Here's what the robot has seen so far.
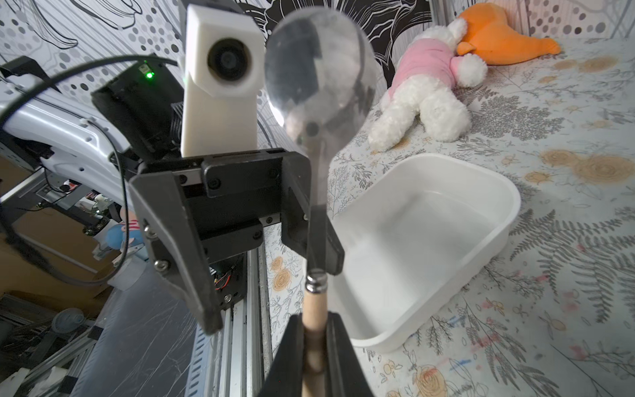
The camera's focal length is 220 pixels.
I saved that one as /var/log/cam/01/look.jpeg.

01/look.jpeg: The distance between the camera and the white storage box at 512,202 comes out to 22.4 cm.
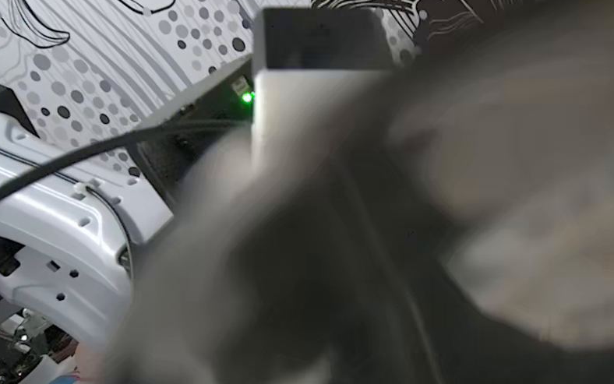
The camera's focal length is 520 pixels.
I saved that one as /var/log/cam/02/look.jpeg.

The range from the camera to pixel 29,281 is 42.7 cm.
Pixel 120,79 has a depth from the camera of 70.7 cm.
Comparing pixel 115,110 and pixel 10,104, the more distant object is pixel 115,110.
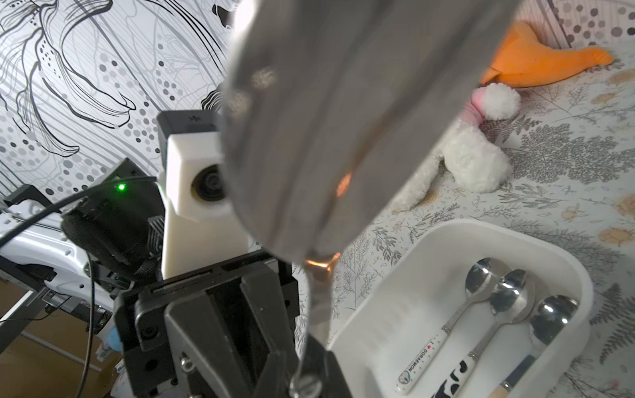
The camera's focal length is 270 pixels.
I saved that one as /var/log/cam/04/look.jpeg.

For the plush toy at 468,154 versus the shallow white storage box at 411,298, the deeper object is the plush toy.
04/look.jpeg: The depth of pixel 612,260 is 26.6 cm.
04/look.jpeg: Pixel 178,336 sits 11.4 cm from the camera.
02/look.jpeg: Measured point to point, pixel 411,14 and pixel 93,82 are 39.3 cm apart.
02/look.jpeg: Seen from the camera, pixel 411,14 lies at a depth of 64.7 cm.
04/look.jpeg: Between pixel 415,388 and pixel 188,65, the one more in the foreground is pixel 415,388.
